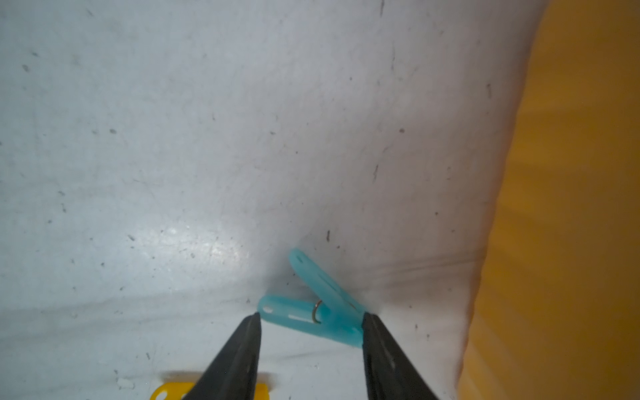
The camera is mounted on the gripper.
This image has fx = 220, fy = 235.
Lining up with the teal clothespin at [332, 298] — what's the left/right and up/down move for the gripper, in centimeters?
0.8 to the right and 0.5 up

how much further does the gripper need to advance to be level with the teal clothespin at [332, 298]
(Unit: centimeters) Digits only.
1.0

